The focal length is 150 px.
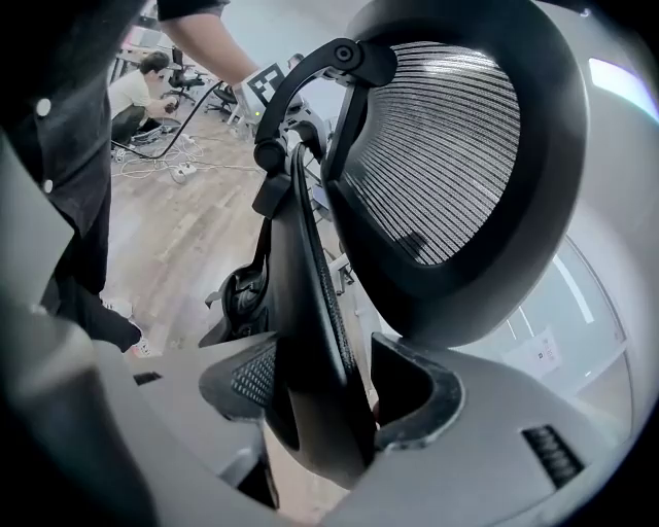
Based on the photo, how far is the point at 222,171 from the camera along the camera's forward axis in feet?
4.09

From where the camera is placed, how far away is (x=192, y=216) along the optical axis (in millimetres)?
852

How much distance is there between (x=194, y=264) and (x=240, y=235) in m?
0.43

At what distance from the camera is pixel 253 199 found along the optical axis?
55.20 inches

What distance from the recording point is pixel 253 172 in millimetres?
1606

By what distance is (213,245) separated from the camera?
901mm

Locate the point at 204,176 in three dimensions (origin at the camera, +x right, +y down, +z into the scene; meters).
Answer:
(-1.121, -0.753, 1.053)

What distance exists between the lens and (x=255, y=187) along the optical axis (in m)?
1.50

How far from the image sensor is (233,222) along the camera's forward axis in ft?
3.62

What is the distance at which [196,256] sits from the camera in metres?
0.78

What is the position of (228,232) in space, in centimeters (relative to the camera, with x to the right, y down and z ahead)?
(-76.9, -21.8, 103.3)

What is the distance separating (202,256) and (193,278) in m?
0.16

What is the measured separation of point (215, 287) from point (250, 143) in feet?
7.52

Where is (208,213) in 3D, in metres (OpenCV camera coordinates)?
(-0.918, -0.358, 0.966)

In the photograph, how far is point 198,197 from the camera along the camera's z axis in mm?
946
